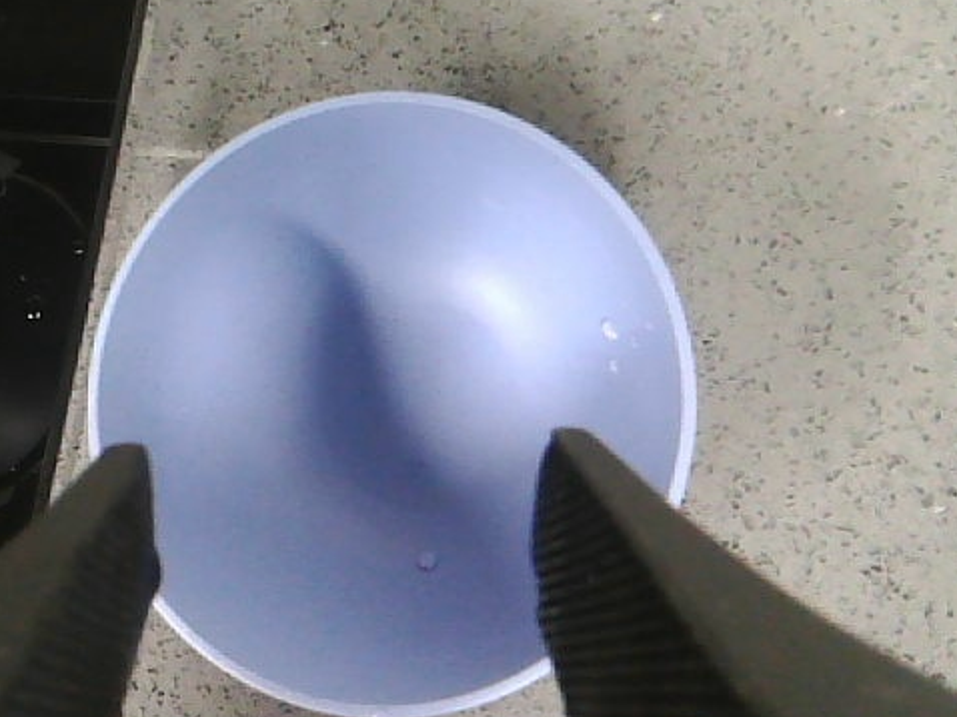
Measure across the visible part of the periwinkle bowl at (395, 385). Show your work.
Real size ~ 14.6 cm
Edge pixels: (195, 650), (573, 153)
Apparent size = sqrt((573 - 195)**2 + (650 - 153)**2) = 624 px
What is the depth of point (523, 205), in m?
0.261
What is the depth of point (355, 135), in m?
0.264
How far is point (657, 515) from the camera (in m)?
0.092
